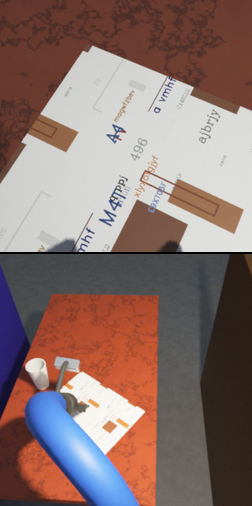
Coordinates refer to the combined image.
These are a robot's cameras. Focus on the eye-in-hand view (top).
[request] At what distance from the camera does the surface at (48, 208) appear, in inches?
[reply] I'd say 8.5 in.
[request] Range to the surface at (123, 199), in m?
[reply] Its depth is about 0.215 m.
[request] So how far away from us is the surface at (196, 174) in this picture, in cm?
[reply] Approximately 21.8 cm.
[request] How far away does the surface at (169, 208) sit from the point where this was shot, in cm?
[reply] Estimated at 21.0 cm.
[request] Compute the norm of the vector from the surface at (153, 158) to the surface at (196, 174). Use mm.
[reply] Somewhere around 32 mm.
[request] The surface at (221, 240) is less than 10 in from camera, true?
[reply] Yes
